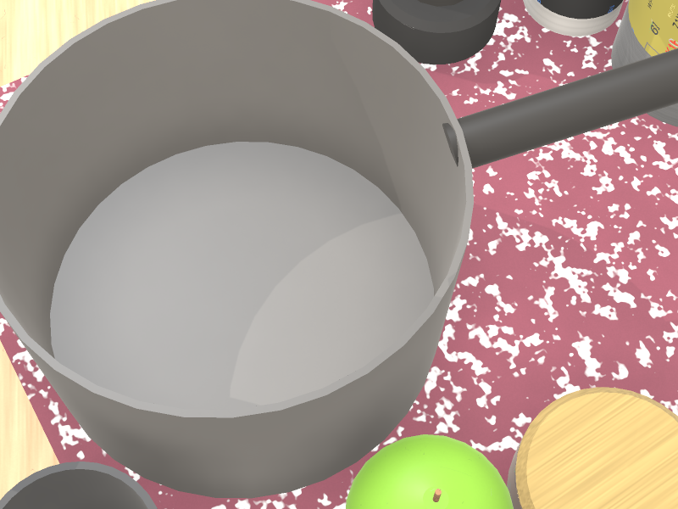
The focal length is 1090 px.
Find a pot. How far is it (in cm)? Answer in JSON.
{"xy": [252, 230], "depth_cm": 55.5}
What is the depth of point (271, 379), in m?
0.52
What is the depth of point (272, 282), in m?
0.54
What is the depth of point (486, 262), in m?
0.55
